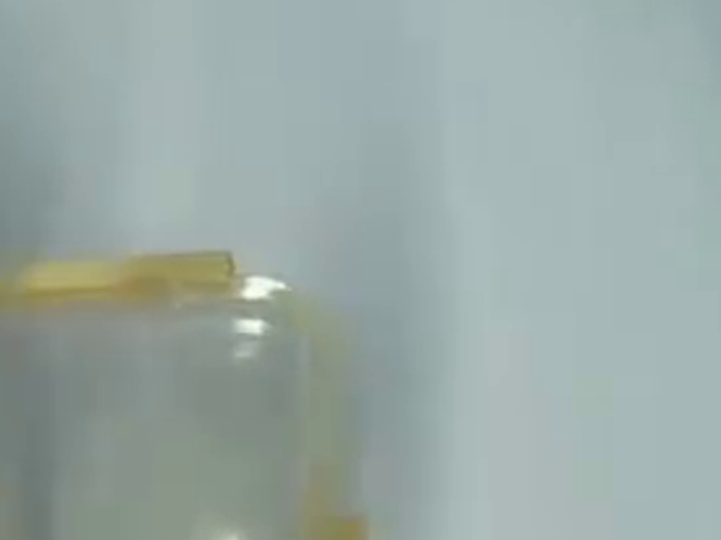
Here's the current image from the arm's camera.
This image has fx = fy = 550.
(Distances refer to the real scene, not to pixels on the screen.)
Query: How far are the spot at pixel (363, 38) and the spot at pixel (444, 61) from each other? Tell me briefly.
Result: Approximately 3.5 cm.
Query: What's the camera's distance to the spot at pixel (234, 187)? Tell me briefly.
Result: Somewhere near 19.6 cm.
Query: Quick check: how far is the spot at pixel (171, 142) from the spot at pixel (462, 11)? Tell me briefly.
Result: Approximately 14.2 cm.
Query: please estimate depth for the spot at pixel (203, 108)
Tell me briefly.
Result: 20.3 cm.
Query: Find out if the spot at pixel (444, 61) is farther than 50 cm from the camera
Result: No
